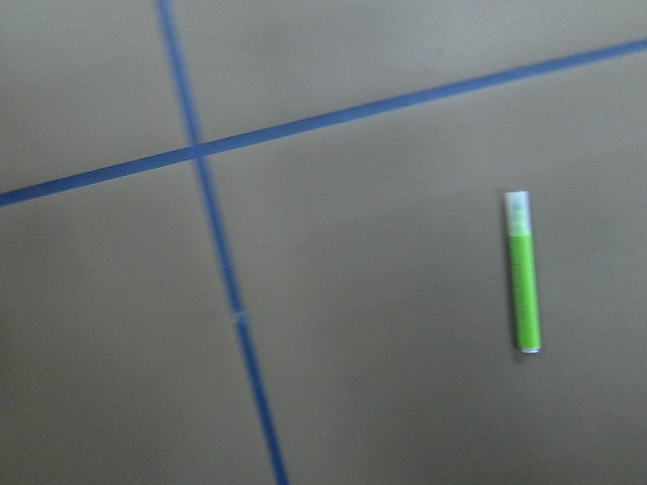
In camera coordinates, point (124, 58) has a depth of 0.294 m.
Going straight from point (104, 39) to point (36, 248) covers 0.140 m.
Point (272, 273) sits 0.322 m from the camera.
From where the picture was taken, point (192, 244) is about 0.314 m away.
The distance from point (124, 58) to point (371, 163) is 0.170 m.
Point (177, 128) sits 0.303 m from the camera.
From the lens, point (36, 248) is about 0.306 m away.
